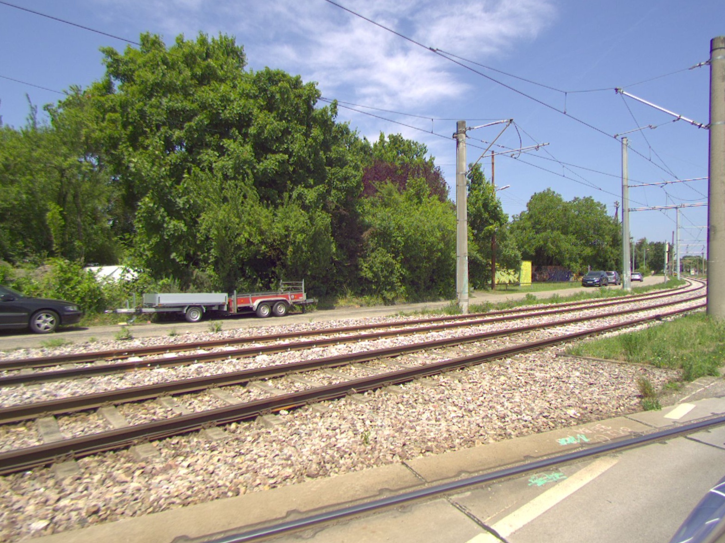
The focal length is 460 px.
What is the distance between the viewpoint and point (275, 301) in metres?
16.9

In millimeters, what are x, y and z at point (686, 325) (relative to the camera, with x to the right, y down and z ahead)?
(7386, 1176, 10585)

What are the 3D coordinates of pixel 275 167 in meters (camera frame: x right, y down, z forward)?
(-3.62, -4.17, 19.06)

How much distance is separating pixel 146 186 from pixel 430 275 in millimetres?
16234

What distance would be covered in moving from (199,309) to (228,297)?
3.55 feet

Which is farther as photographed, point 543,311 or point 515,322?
point 543,311

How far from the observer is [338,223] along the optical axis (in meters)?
22.1

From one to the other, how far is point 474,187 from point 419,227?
528 inches

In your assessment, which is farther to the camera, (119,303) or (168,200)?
(168,200)

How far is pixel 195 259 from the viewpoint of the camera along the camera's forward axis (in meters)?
18.0

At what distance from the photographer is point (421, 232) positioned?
960 inches

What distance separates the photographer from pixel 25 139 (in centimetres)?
1667

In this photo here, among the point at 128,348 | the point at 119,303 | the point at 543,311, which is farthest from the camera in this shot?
the point at 543,311

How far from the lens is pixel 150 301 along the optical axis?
577 inches

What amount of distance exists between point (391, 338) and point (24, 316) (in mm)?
9546

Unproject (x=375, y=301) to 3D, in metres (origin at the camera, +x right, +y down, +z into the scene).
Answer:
(0.63, 1.44, 23.17)

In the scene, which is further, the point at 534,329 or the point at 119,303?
the point at 119,303

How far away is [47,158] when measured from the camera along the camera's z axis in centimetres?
1654

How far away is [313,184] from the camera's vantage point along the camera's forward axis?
20.4 meters

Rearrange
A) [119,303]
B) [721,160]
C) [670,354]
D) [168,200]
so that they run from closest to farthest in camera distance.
[670,354] < [721,160] < [119,303] < [168,200]

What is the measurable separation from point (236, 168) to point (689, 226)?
6770 centimetres

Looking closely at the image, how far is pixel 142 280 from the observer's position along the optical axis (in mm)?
16611

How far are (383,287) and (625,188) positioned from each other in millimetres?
21444
